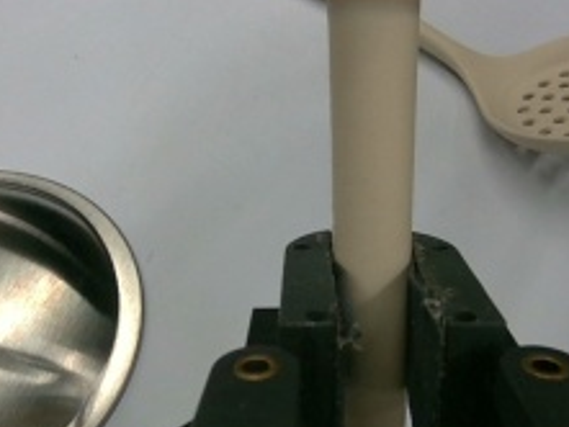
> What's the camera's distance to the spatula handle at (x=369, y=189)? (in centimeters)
8.6 cm
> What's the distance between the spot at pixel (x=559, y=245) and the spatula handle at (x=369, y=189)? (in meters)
0.208 m
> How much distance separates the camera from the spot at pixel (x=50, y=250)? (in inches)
9.4 in
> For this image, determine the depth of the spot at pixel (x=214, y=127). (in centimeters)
28.6 cm
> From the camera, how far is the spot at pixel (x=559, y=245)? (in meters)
0.256 m
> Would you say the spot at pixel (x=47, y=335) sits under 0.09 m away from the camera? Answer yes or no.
no
